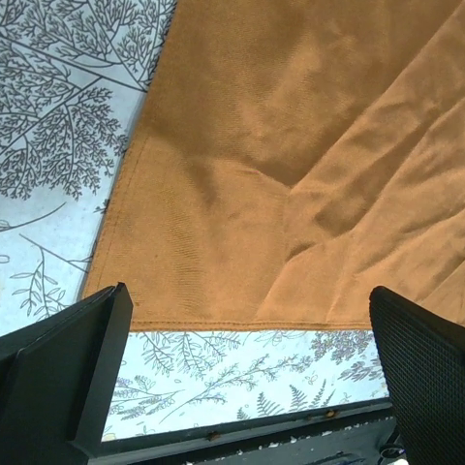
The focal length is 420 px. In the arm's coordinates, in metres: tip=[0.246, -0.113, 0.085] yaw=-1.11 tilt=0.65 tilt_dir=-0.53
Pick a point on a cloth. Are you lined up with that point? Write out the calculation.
Cloth: pixel (366, 135)
Going straight down, the gripper lands at: (165, 208)
Gap right in the picture ≈ 0.131 m
Gap up in the picture ≈ 0.016 m
Picture right, in the arm's axes = (cos(yaw), sin(yaw)) = (cos(-1.11), sin(-1.11)) = (0.445, -0.896)
Picture up, in the arm's axes = (-sin(yaw), cos(yaw)) = (0.896, 0.445)
Move = gap right × picture right + gap up × picture up = 0.131 × (0.445, -0.896) + 0.016 × (0.896, 0.445) = (0.073, -0.110) m
Target = tip + move = (0.246, -0.113) + (0.073, -0.110) = (0.319, -0.223) m
Length of the move = √(0.073² + (-0.110)²) = 0.132 m
Lined up (within 0.02 m)? 0.132 ≥ 0.02, so no
